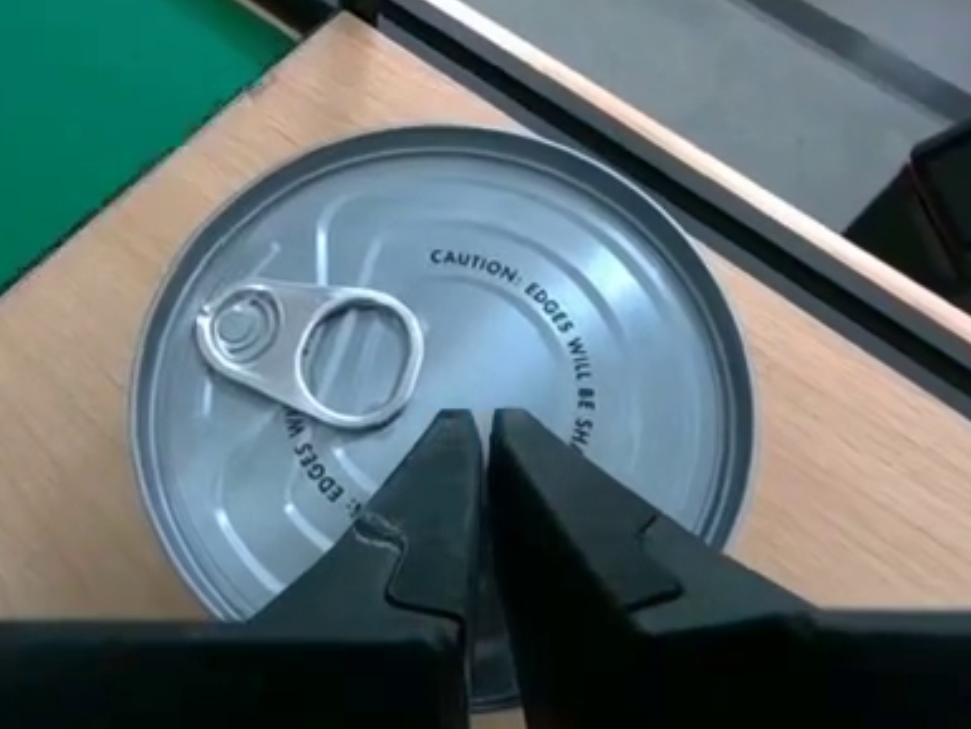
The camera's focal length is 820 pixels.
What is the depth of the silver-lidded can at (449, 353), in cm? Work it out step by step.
Physical size ≈ 8.6 cm
Edge pixels: (133, 403), (729, 309)
Size in the image = sqrt((729 - 133)^2 + (403 - 309)^2) = 603 px
Distance = focal length * physical size / size in the image = 820 * 8.6 / 603 = 11.7 cm
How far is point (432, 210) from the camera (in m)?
0.13
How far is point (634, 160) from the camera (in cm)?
20.4
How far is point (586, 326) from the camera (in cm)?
11.9
